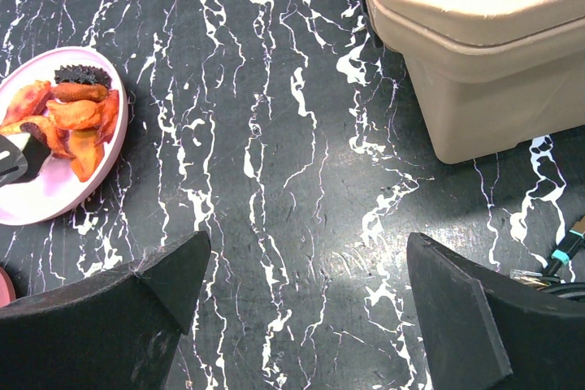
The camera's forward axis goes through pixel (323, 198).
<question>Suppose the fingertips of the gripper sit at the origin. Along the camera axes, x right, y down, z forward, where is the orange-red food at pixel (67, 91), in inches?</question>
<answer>(-10.1, -5.0, 8.3)</answer>
